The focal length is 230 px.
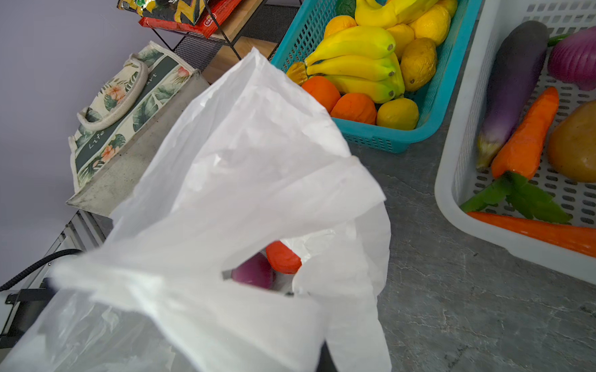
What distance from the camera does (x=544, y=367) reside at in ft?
0.761

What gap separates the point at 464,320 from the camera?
0.263m

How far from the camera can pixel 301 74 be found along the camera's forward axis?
0.382m

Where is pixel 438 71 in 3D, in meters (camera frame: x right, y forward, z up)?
(0.198, 0.318, 0.154)

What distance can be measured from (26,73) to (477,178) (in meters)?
0.828

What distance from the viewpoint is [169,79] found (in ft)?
1.391

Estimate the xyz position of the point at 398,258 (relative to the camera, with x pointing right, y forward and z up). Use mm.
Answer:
(132, 305, -89)

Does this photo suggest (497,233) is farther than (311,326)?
Yes

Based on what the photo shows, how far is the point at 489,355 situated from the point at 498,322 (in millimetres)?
33

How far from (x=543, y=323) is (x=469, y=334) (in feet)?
0.225

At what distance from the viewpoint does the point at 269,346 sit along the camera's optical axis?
6.6 cm

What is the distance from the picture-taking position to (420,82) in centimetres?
33.8

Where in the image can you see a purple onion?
[253,272]

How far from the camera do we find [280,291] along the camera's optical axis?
1.092ft

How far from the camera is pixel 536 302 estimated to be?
0.814ft

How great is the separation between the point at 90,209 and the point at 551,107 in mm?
677

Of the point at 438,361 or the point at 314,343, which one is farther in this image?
the point at 438,361

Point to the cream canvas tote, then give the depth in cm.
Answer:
[119, 122], 42.5 cm

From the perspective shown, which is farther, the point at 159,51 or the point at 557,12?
the point at 159,51
